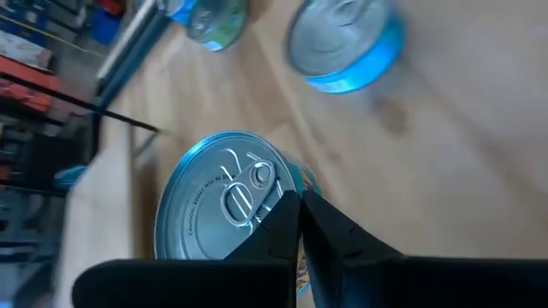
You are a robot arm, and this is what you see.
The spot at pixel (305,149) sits 0.228 m from the camera.
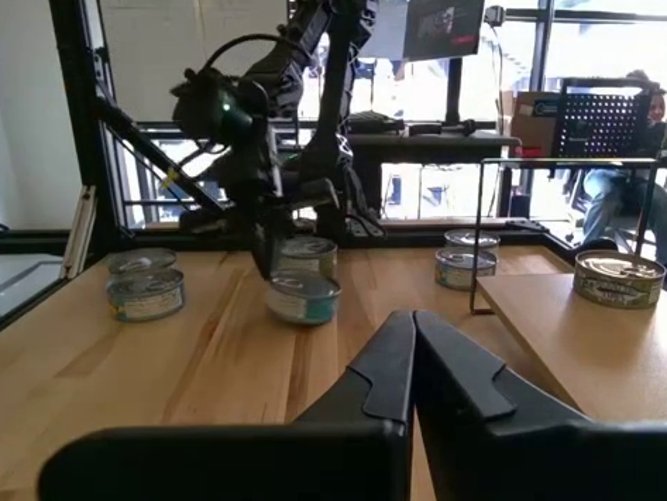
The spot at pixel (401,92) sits 2.895 m from the camera.
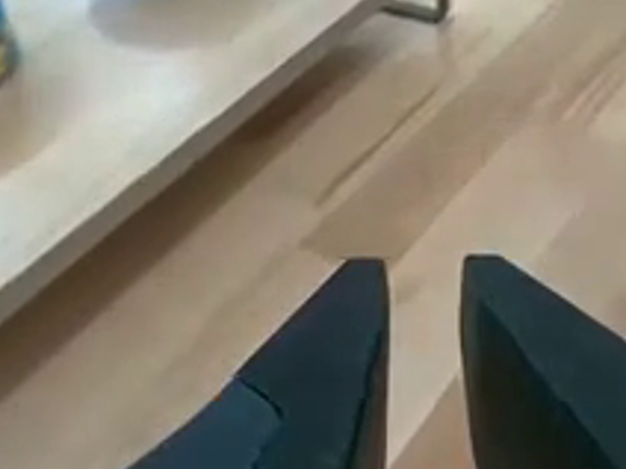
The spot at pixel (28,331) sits 0.349 m from the camera.
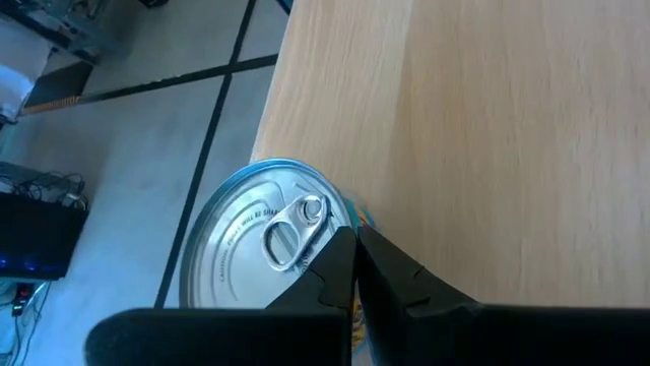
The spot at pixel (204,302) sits 0.135 m from the camera.
